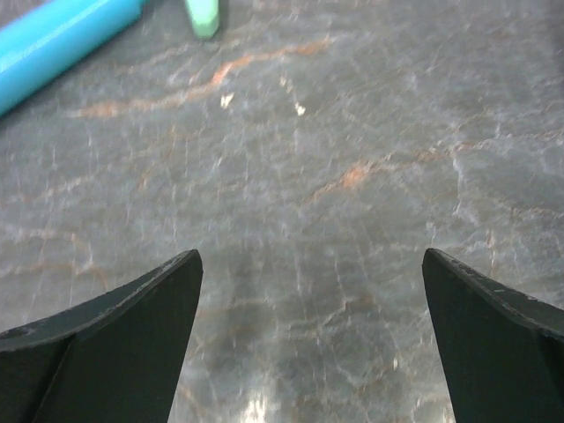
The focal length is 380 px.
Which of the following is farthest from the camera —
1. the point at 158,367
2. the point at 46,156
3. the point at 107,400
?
the point at 46,156

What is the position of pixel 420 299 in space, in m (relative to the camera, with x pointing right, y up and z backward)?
(0.073, -0.046, -0.193)

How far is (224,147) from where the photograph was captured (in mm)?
236

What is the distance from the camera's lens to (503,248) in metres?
0.20

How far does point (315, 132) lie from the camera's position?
0.23 m

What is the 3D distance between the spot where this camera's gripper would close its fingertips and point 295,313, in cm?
5.9

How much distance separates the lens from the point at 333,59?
0.831ft

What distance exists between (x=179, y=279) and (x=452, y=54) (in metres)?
0.23

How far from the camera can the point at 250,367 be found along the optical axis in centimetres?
19.0

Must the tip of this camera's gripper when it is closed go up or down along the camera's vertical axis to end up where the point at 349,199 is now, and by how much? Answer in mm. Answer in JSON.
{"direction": "up", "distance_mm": 26}

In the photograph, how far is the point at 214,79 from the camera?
0.26m

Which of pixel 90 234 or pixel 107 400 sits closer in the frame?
pixel 107 400

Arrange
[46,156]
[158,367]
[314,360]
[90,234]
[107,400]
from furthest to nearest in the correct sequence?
[46,156]
[90,234]
[314,360]
[158,367]
[107,400]

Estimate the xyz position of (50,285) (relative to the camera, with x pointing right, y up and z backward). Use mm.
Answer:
(-123, -39, -215)

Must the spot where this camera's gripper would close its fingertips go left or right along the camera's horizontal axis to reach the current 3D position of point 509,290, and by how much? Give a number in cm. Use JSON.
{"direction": "right", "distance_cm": 5.0}

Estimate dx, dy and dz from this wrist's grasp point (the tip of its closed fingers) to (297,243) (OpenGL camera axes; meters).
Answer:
(-0.004, 0.001, -0.062)

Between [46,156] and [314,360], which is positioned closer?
[314,360]

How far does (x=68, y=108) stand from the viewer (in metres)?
0.26

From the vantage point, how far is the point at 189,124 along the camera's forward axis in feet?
0.80

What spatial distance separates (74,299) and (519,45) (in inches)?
12.48

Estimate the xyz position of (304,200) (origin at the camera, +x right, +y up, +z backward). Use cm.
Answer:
(1.3, 0.6, -21.9)

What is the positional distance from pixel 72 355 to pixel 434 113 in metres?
0.23

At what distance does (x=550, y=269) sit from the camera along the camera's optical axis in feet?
0.63

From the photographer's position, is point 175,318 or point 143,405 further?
point 175,318

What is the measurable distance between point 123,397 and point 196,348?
0.10m

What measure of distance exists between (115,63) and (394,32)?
0.19 metres

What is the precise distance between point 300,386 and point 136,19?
25.8 cm
